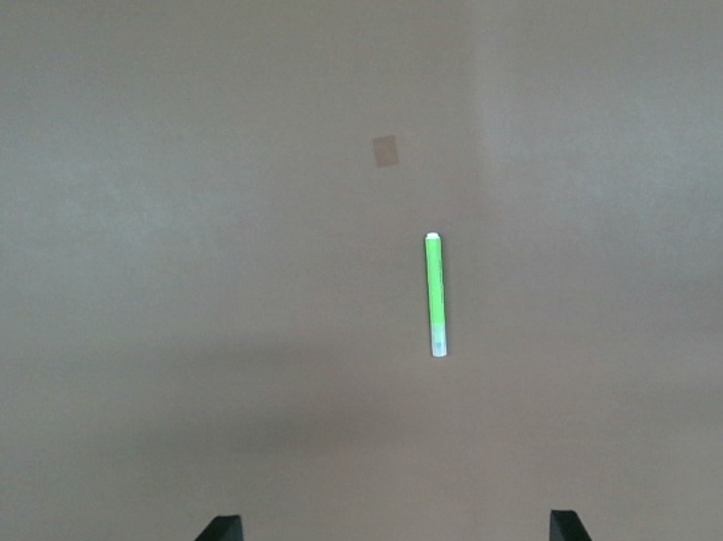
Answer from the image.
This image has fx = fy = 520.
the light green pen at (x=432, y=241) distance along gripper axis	39.4 centimetres.
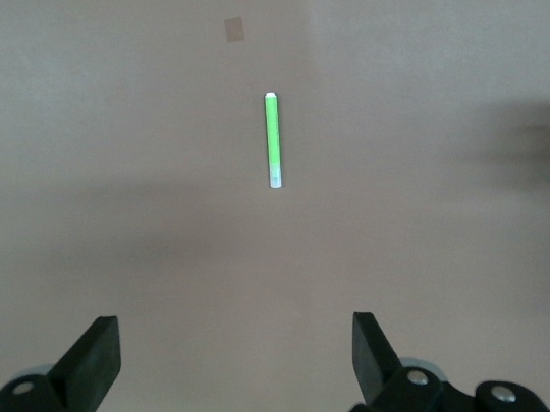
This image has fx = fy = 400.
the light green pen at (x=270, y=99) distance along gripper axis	38.7 centimetres.
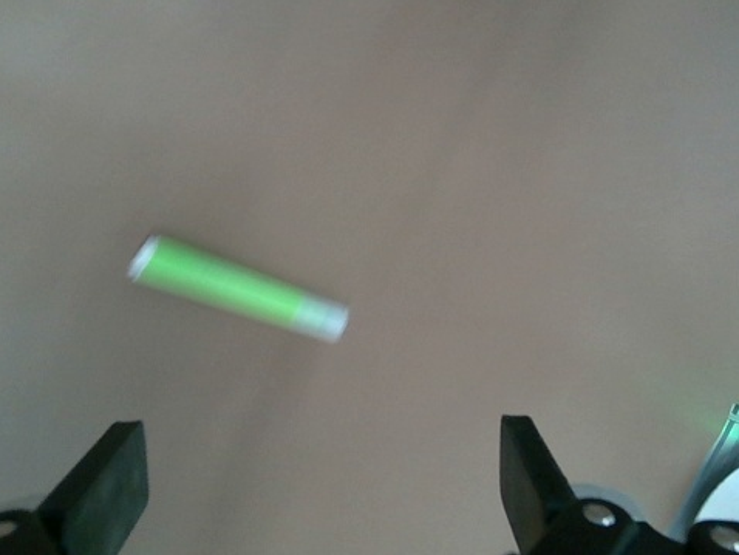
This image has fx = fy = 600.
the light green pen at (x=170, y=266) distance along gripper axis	17.0 centimetres.
